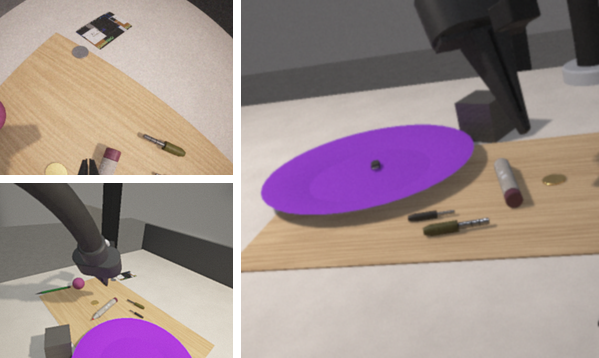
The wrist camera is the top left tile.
| farther from camera (the coin at x=56, y=173 vs the plug at x=166, y=146) | plug |
| the surface at x=166, y=19 or the card at x=104, y=30 nearer camera | card at x=104, y=30 |
| the surface at x=128, y=69 z-depth (centimetres) | 21.1 |
| farther target (the surface at x=73, y=41, the surface at x=19, y=121) | surface at x=73, y=41 |
| camera depth of the surface at x=74, y=111 (centimetres) | 16.7 |
| further back: the surface at x=167, y=102 or the surface at x=1, y=136 | surface at x=167, y=102 |
| measured distance the card at x=104, y=30 to the plug at x=166, y=146 (centimetres) | 19.2 |
